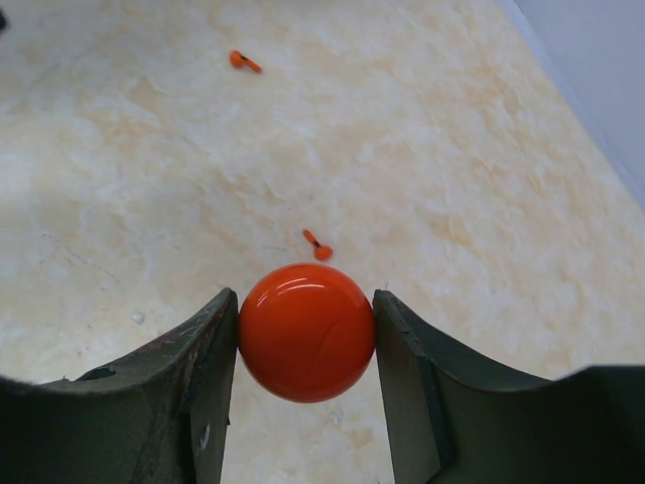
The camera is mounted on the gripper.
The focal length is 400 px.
> What is the true 3D distance from the point at (130, 343) to the point at (1, 198)? Measure in cm.
~15 cm
> What's the distance from my viewpoint to the point at (1, 198)? Measure in cm.
~30 cm
> Please report the distance between the lens and the point at (318, 62). Measure in cm.
~41 cm
> How much extra depth does the point at (429, 28) have over the point at (464, 379)? Measure in cm.
~40 cm
